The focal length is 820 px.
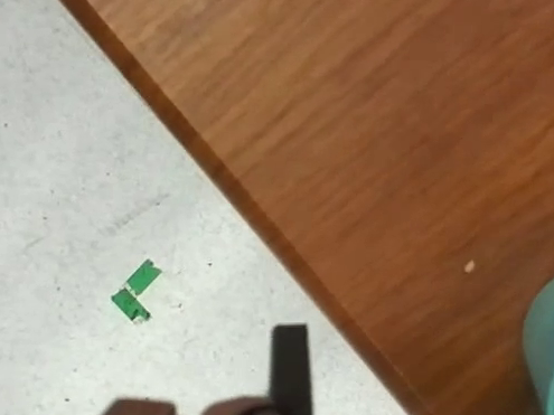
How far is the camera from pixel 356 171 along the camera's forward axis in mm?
211

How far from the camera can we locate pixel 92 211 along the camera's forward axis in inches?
39.13

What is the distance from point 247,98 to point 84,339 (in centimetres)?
84.3

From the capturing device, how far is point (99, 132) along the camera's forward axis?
3.240ft

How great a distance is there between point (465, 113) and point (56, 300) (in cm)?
87.2

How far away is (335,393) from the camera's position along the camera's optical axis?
0.960 m

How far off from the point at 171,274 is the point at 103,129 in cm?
18.9

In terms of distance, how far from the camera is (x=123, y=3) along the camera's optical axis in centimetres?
21.8

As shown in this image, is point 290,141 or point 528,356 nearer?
point 528,356

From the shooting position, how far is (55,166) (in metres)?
0.998

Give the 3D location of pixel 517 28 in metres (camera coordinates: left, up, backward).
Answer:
(-0.059, 0.043, -0.203)

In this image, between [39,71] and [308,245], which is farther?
[39,71]

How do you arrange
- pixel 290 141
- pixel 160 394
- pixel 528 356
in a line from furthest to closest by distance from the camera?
pixel 160 394
pixel 290 141
pixel 528 356

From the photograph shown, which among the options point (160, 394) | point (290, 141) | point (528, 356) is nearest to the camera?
point (528, 356)

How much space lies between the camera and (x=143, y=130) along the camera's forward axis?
3.212 feet

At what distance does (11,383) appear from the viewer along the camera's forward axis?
102.1cm

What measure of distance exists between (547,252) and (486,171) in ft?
0.084

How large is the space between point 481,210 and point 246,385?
80.4cm

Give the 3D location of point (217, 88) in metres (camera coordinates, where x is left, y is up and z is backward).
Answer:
(0.015, 0.030, -0.216)

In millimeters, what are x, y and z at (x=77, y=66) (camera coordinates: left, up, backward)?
(232, 163, -987)

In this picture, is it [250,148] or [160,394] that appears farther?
[160,394]

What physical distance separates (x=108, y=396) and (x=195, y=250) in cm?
21.6

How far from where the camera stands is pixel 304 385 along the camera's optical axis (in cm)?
13.6
